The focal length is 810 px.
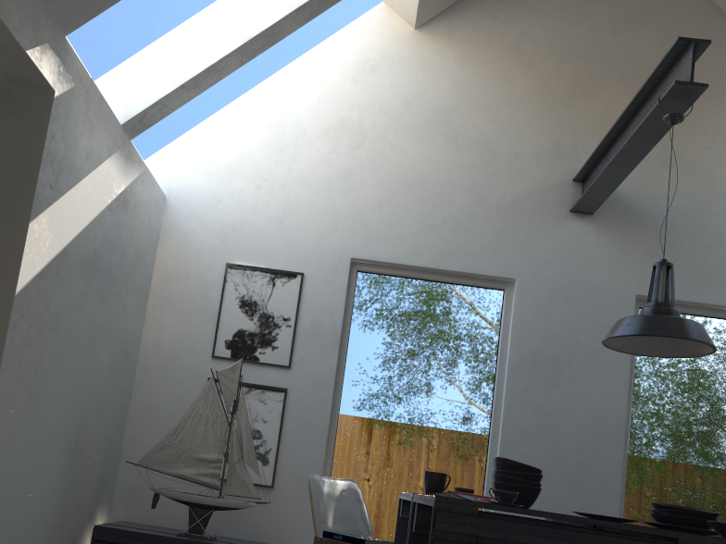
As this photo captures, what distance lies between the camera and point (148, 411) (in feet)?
15.2

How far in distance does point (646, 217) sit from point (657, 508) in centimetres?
243

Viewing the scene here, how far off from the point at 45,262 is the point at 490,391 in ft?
8.76

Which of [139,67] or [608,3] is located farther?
[608,3]

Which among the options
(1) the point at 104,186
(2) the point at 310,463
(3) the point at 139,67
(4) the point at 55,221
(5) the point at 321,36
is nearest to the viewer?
(4) the point at 55,221

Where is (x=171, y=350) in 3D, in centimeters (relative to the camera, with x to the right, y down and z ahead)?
(-114, 46, 472)

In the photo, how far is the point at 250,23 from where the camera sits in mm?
4153

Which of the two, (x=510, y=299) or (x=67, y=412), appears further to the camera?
(x=510, y=299)

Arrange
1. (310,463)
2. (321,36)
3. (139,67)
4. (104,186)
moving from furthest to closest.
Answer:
(321,36)
(310,463)
(139,67)
(104,186)

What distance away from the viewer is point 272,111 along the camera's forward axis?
5.12 m

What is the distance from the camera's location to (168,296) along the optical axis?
4802 millimetres

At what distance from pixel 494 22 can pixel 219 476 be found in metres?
3.28

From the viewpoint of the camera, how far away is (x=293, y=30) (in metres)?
4.33

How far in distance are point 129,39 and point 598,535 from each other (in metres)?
11.9

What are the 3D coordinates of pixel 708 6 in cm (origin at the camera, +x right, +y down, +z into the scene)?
(214, -162, 535)

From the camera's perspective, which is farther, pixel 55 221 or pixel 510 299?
pixel 510 299

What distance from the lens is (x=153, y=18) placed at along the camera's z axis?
12.6m

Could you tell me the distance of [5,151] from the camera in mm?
3106

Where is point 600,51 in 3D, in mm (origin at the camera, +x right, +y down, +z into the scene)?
(1466, -1343, 5262)

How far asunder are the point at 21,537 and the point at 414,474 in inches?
88.6

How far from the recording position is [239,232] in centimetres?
491

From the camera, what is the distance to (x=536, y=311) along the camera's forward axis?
483cm

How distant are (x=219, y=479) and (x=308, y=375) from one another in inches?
34.9
